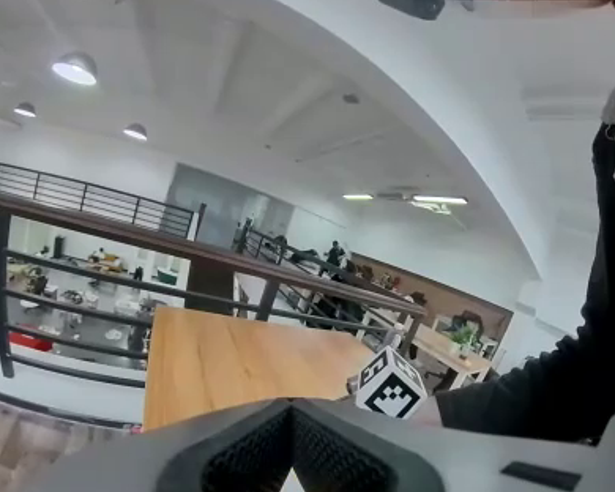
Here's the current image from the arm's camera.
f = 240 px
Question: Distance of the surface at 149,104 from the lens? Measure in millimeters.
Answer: 4002 millimeters

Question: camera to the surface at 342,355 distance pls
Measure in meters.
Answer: 0.877 meters

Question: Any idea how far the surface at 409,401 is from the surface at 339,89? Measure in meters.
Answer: 3.616 meters

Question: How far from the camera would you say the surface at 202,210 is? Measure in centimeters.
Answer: 492.7 centimeters

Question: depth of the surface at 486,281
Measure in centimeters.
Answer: 356.8 centimeters

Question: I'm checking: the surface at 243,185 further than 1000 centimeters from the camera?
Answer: Nope

